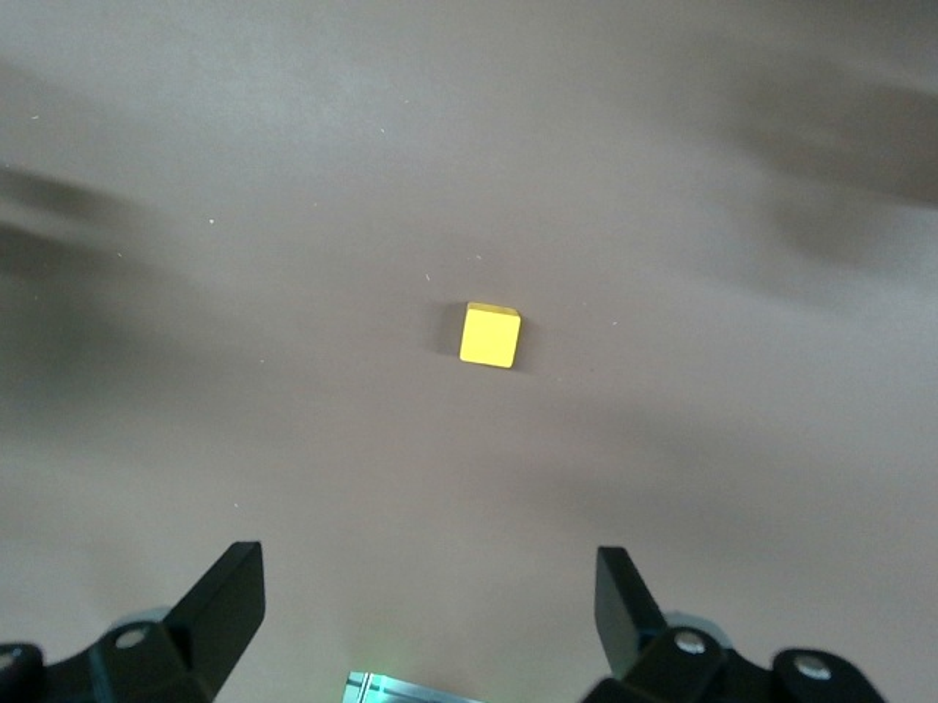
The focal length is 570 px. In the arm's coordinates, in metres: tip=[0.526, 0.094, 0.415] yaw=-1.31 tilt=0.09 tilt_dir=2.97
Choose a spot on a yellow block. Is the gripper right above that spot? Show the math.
Yellow block: pixel (490, 333)
Spot straight below the gripper: (471, 339)
Gap right in the image ≈ 0.017 m
Gap up in the image ≈ 0.006 m
Image right, in the arm's axes = (cos(yaw), sin(yaw)) = (cos(-1.31), sin(-1.31)) = (0.258, -0.966)
Image up, in the arm's axes = (-sin(yaw), cos(yaw)) = (0.966, 0.258)
Move = gap right × image right + gap up × image up = 0.017 × (0.258, -0.966) + 0.006 × (0.966, 0.258) = (0.010, -0.015) m
New position = tip + move = (0.526, 0.094) + (0.010, -0.015) = (0.536, 0.079) m
Length of the move = √(0.010² + (-0.015)²) = 0.018 m
Lined up (within 0.02 m)? 0.018 < 0.02, so yes
